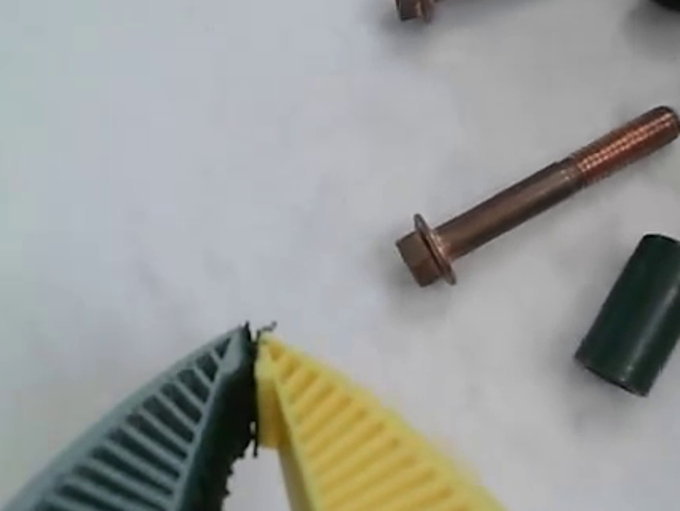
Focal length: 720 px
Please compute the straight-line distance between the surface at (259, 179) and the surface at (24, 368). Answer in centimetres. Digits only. 10.2
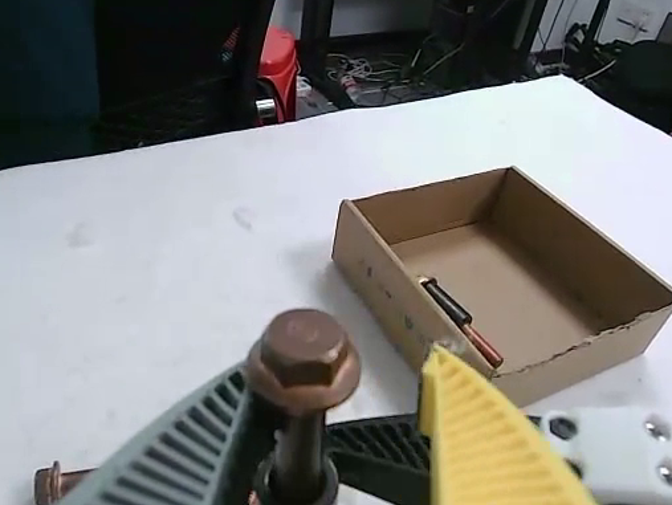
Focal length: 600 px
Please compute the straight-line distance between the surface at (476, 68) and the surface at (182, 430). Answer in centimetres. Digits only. 259.8
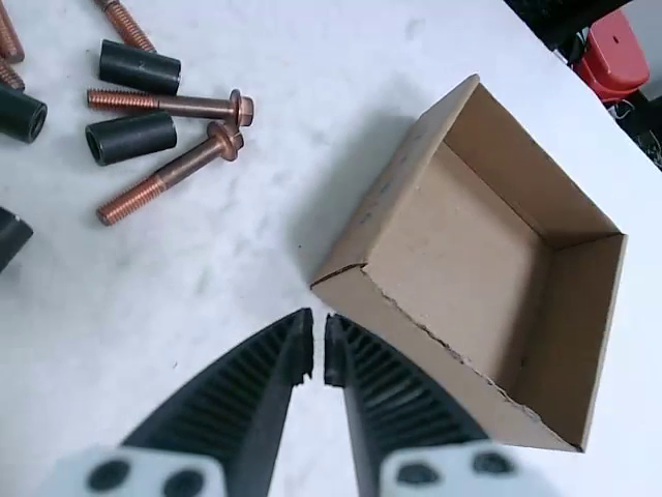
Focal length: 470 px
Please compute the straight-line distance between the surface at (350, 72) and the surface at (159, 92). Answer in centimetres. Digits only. 11.6
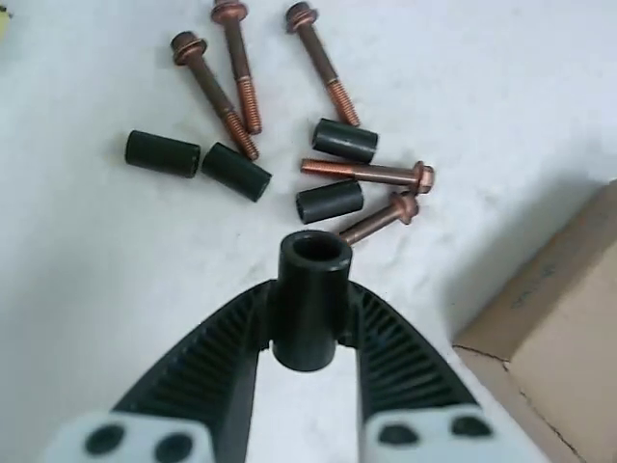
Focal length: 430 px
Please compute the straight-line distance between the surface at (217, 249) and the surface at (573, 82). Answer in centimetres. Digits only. 23.7
